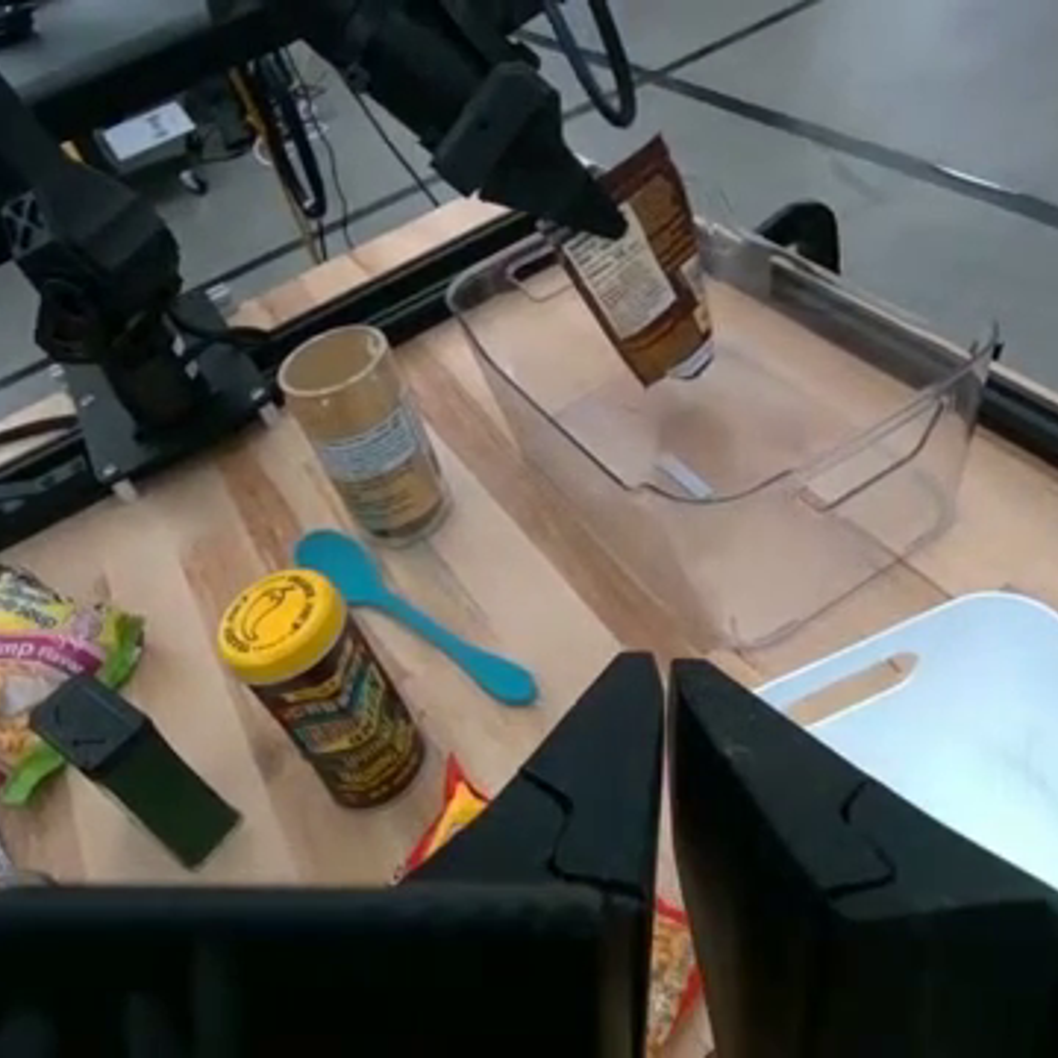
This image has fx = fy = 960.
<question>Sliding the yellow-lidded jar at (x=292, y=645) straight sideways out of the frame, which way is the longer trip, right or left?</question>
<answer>right</answer>
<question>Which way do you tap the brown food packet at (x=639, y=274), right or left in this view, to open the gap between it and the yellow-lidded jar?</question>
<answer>right</answer>
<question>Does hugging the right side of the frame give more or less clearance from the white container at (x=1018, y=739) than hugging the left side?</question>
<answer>less</answer>
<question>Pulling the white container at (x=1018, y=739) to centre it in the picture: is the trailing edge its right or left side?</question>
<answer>right</answer>
